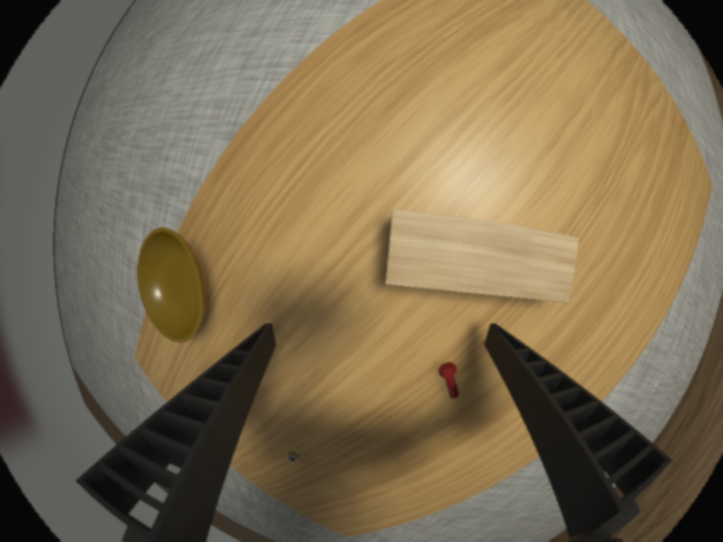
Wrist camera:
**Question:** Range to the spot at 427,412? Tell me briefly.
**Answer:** The estimated depth of the spot at 427,412 from the camera is 143 mm.

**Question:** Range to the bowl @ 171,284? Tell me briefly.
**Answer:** The estimated depth of the bowl @ 171,284 from the camera is 160 mm.

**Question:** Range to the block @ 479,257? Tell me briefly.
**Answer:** The estimated depth of the block @ 479,257 from the camera is 103 mm.

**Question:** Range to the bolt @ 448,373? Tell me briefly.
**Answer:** The estimated depth of the bolt @ 448,373 from the camera is 127 mm.

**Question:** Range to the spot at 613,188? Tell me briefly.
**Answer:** The estimated depth of the spot at 613,188 from the camera is 100 mm.

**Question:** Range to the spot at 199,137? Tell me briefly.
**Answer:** The estimated depth of the spot at 199,137 from the camera is 142 mm.

